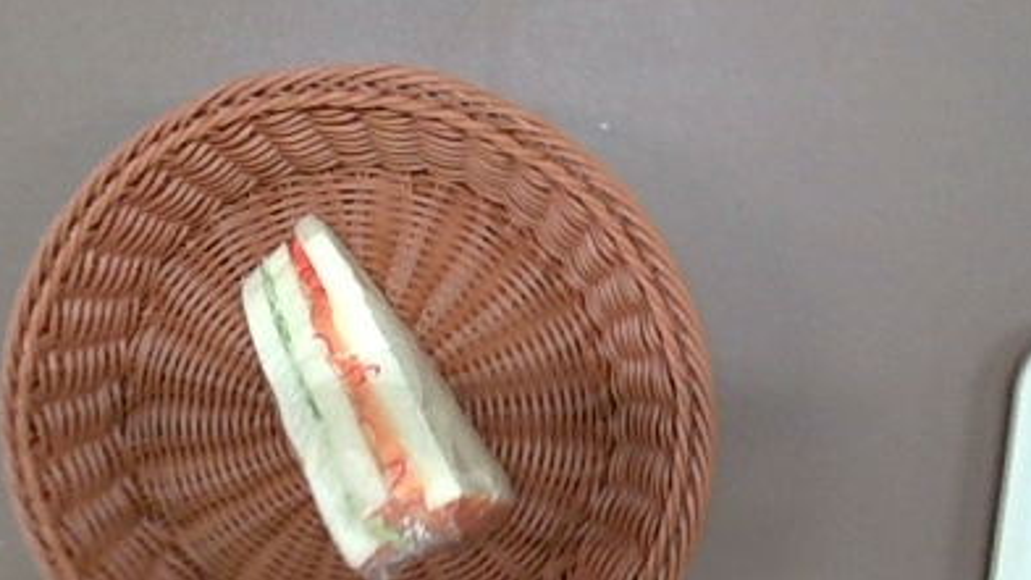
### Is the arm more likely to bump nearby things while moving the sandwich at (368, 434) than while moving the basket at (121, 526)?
no

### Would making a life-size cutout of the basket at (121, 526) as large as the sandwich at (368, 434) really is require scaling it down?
yes

